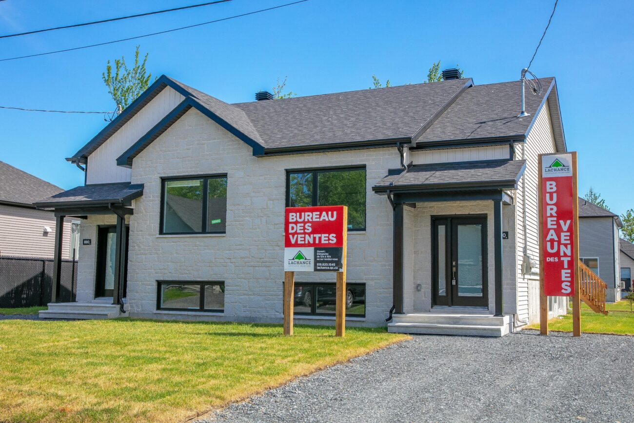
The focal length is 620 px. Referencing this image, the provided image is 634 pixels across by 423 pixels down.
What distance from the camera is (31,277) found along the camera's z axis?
2298 cm

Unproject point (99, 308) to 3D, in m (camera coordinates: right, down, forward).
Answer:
(-5.83, 2.60, 16.59)

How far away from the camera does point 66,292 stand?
24219 mm

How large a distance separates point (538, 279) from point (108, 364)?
11.8m

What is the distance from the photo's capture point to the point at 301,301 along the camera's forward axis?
15164 mm

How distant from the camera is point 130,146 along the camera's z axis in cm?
1848

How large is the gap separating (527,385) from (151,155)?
12322 millimetres

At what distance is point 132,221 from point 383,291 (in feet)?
24.0

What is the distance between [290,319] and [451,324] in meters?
3.41

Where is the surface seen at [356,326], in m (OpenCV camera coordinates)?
(0.92, 2.66, 14.37)

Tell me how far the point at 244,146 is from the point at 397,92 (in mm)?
5280

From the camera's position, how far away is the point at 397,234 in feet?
45.0

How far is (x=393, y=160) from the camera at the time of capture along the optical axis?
47.8 feet

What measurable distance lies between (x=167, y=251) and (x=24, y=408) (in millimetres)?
10175

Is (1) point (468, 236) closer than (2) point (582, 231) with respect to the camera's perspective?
Yes

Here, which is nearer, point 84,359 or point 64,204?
point 84,359

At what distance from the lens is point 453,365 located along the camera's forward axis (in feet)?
29.9

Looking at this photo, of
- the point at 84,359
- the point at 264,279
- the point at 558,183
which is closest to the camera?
the point at 84,359

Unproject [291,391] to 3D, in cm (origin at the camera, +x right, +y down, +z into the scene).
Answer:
(-30, 211, 729)

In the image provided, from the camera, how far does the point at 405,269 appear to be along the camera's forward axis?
14062 mm

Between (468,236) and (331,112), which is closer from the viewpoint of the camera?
(468,236)

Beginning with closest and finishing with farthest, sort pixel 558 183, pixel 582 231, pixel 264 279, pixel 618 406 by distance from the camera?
pixel 618 406 → pixel 558 183 → pixel 264 279 → pixel 582 231

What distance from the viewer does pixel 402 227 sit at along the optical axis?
13.7m
